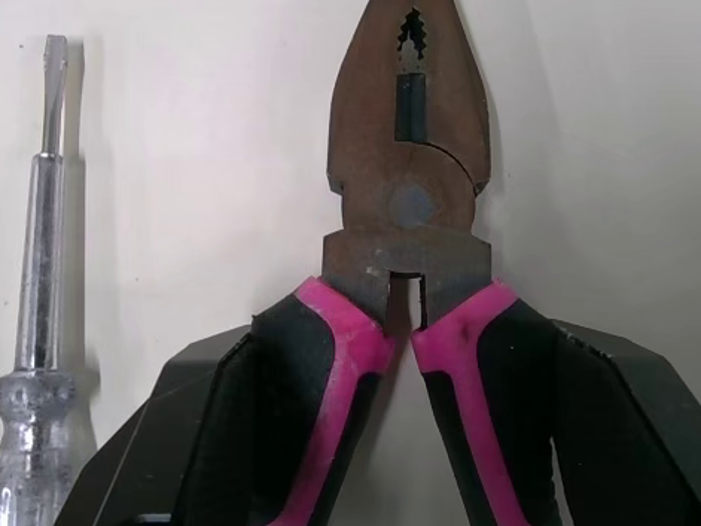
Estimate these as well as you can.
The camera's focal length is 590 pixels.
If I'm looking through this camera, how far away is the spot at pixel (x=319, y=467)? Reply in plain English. 9 cm from the camera.
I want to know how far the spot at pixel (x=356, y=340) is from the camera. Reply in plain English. Roughly 9 cm from the viewpoint.
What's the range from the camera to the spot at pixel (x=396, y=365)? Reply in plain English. 10 cm from the camera.
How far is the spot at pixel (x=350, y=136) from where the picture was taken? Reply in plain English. Roughly 10 cm from the viewpoint.
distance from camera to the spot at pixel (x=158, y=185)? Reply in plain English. Close to 11 cm.
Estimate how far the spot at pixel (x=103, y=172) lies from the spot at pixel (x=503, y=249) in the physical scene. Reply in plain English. About 7 cm apart.
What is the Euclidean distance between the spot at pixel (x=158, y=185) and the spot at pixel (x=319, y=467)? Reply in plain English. My estimate is 6 cm.
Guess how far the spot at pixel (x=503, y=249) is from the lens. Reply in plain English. 10 cm, roughly.
